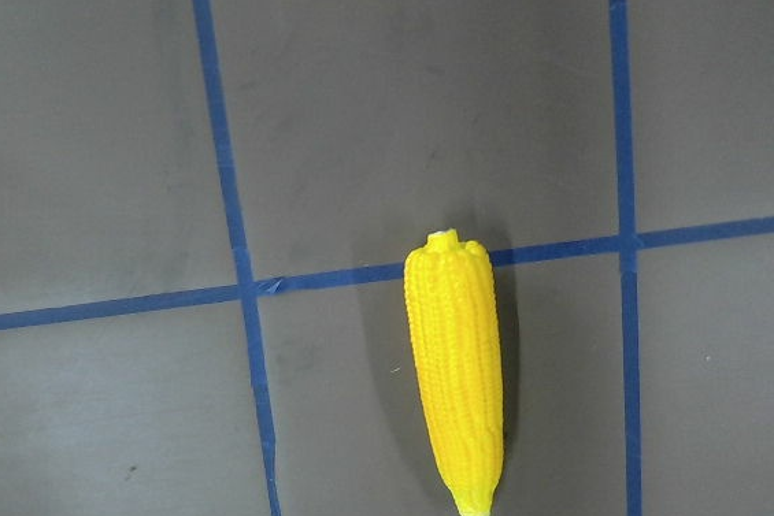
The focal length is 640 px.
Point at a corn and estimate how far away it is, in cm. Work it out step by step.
Location: (450, 277)
Edge pixels: (418, 383), (501, 374)
Size in the image = √((501 − 418)² + (383 − 374)²) = 83 px
Real size ≈ 4.8 cm
Depth = focal length × real size / size in the image = 640 × 4.8 / 83 = 37.0 cm
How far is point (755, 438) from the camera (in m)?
0.417
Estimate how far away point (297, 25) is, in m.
0.364
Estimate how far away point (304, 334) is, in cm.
40.4
